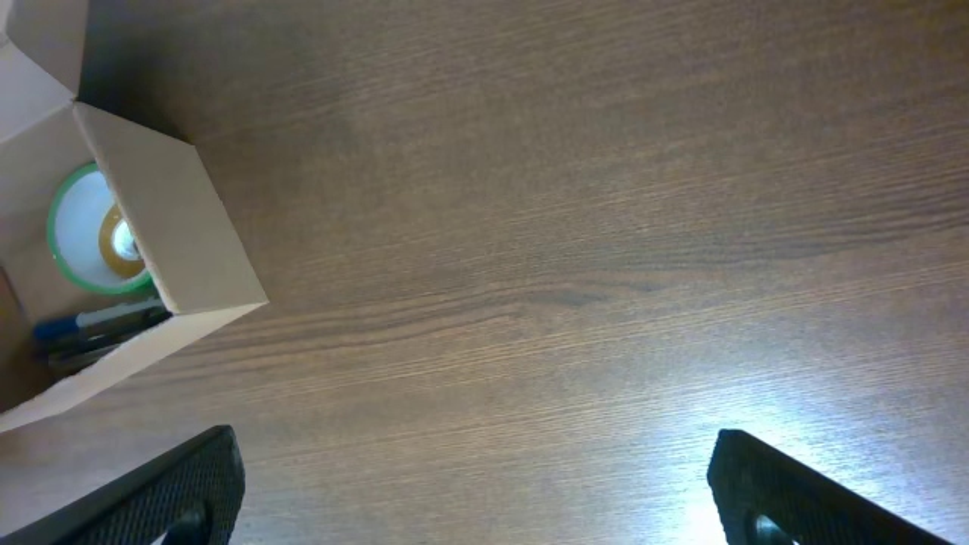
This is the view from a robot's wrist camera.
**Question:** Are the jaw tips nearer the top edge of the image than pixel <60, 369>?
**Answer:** no

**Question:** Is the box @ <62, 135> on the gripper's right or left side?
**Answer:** left

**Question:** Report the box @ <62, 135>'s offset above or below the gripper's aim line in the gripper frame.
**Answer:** up 2.2 centimeters

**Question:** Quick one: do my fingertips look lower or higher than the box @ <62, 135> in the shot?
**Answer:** lower

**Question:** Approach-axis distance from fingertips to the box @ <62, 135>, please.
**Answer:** 23.5 centimeters

